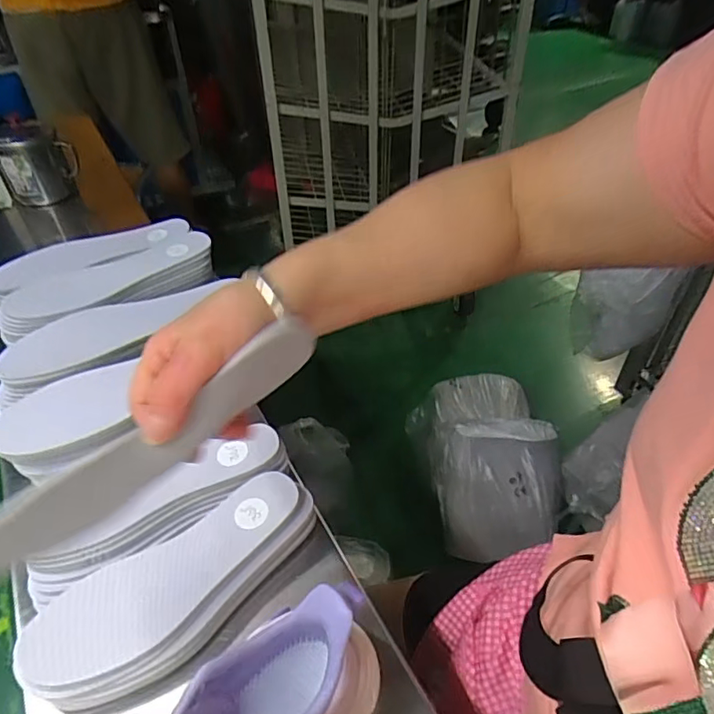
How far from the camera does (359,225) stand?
34.0 centimetres

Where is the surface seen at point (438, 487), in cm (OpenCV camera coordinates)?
(18.4, 29.9, 121.4)

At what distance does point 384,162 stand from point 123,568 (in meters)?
1.506

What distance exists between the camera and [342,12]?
4.439ft

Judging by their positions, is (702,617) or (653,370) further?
(653,370)

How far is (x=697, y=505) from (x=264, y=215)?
2.729 meters

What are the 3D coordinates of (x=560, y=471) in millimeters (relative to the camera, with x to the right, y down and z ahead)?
(463, 264, 1214)

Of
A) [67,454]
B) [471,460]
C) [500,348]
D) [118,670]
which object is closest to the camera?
[118,670]

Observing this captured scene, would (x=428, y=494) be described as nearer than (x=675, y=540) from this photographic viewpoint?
No

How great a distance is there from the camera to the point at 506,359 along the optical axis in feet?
5.005

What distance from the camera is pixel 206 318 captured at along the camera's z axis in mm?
282

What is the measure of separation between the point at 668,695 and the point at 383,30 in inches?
61.50

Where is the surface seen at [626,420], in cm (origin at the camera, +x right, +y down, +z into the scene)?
(57.5, 13.7, 114.6)

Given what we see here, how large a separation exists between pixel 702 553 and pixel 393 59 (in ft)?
5.520

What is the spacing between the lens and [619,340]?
121.9 centimetres

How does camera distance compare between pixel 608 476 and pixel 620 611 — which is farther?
pixel 608 476

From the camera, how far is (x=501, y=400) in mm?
1429

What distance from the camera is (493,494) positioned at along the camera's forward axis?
1141 millimetres

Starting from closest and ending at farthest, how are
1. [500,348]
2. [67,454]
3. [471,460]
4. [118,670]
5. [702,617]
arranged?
[702,617], [118,670], [67,454], [471,460], [500,348]

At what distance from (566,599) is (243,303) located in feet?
0.926

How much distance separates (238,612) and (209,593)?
1.46 inches

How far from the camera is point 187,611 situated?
36.0 cm

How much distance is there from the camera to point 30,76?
63.46 inches
